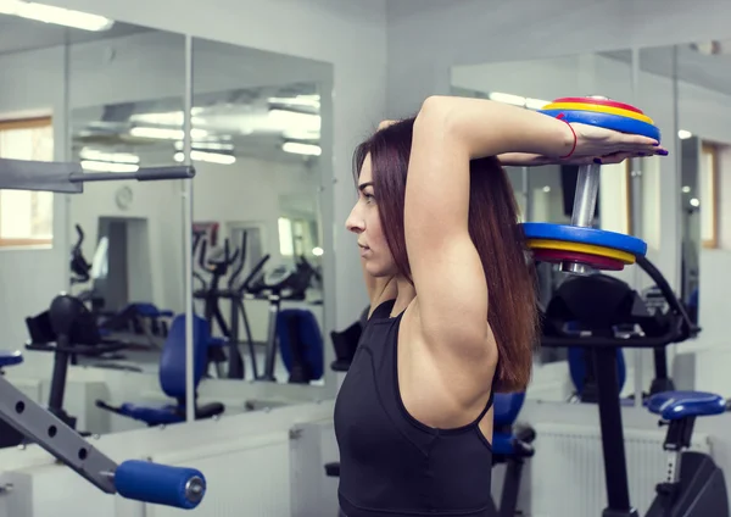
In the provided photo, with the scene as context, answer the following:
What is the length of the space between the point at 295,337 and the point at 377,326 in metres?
3.01

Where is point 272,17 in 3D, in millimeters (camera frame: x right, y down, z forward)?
(-401, -1034, 4156)

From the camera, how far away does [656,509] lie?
338cm

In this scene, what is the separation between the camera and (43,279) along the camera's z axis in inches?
130

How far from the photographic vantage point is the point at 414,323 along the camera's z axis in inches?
50.6

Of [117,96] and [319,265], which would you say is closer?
[117,96]

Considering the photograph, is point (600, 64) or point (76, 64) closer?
point (76, 64)

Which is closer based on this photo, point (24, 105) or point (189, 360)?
point (24, 105)

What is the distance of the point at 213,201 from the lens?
3.98 meters

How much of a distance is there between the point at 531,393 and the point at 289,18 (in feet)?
6.51

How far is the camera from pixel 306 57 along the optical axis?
14.2 feet

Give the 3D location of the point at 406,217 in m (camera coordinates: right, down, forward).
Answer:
(0.05, -0.05, 1.25)

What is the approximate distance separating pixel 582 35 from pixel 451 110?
321 centimetres

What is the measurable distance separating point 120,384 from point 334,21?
194 cm

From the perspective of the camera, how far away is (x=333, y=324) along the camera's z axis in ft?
14.6

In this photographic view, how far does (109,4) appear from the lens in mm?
3461

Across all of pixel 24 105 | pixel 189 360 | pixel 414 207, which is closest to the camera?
pixel 414 207

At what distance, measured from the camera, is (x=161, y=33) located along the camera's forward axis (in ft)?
12.1

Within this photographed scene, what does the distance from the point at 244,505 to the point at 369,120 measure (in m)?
1.91

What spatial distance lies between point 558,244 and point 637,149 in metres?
0.17

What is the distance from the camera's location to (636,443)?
13.2 ft

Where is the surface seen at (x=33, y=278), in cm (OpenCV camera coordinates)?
(-112, 7, 327)

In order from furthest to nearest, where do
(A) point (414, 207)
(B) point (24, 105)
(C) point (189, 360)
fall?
(C) point (189, 360) → (B) point (24, 105) → (A) point (414, 207)
